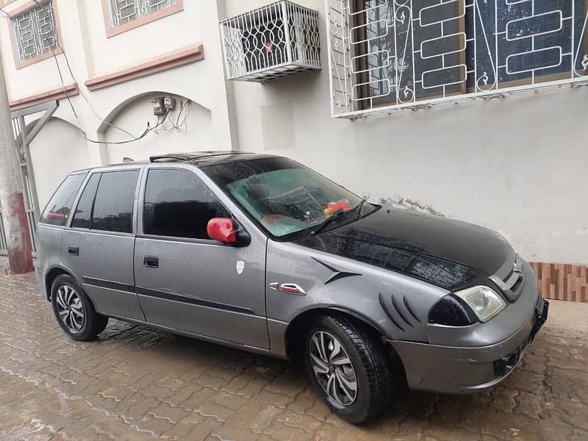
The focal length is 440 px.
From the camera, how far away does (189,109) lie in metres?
7.62

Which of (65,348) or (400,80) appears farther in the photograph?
(400,80)

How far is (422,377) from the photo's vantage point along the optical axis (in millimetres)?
2471

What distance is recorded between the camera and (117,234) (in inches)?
153

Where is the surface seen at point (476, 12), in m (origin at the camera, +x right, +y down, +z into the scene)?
(1.96, -2.23, 4.74)

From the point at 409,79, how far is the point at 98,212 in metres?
3.81

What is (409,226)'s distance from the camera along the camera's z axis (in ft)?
10.5

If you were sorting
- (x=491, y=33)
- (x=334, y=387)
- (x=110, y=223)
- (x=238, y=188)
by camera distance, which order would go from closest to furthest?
(x=334, y=387) → (x=238, y=188) → (x=110, y=223) → (x=491, y=33)

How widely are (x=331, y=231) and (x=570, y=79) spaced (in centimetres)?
267

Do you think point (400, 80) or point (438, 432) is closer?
point (438, 432)

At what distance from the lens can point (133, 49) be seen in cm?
806

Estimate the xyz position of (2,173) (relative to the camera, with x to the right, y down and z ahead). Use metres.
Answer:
(-5.30, -0.85, 8.05)

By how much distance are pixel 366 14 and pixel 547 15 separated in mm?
2081

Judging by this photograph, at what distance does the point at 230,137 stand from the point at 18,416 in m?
4.55

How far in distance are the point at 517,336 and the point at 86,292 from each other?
3.66 m

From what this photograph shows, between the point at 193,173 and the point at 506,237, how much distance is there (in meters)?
3.42

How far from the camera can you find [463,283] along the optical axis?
8.11 feet

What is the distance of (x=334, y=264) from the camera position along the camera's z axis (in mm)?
2707

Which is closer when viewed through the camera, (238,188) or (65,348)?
(238,188)

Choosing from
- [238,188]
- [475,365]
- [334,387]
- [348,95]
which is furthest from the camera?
[348,95]

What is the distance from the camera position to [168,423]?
9.87 ft

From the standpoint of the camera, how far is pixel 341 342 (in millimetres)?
2658

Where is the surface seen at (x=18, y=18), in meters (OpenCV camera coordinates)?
(-6.24, -4.58, 10.01)
